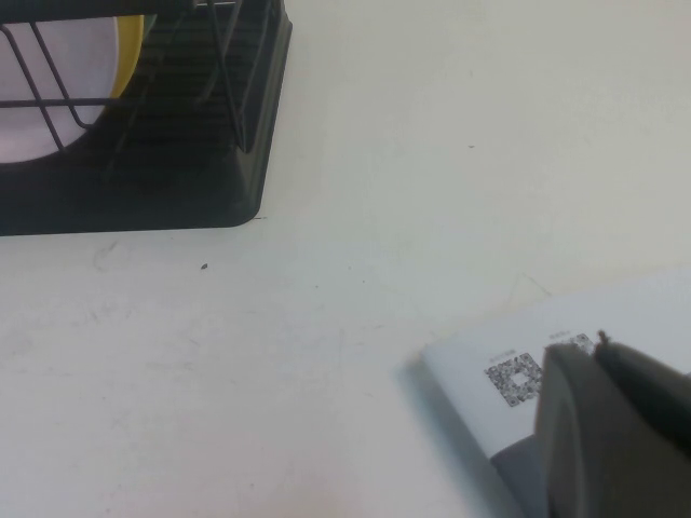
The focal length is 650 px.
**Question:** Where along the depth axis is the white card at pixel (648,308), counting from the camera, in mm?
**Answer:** Around 301 mm

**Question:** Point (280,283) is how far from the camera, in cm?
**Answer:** Around 33.7 cm

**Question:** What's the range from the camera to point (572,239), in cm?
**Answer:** Around 34.9 cm

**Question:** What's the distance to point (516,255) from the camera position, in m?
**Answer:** Around 0.341 m

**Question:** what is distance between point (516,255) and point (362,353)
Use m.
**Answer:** Around 0.104 m

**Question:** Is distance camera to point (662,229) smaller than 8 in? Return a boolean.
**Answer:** False

